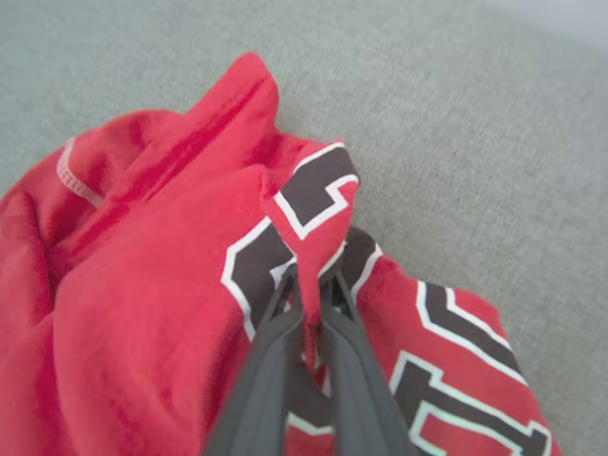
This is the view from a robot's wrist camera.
(1) Is the gap between the camera and the spot at (458,240) smaller than 3 inches? Yes or no?
Solution: No.
(2) As seen in the photo, which lies farther from the camera: the spot at (489,101) or the spot at (255,74)?
Solution: The spot at (489,101).
(3) Give me the direct distance from the spot at (417,126) to the spot at (242,49). I need it in inches.
Solution: 4.4 inches.
(4) How much distance separates the camera from the spot at (242,49)? I need it in inches.
Solution: 7.2 inches.
(5) Distance, the spot at (458,240) to the spot at (255,74)? I need it in inches.
Solution: 4.4 inches.
(6) what depth is the spot at (417,126) at
I need it in inches.
Solution: 6.3 inches.
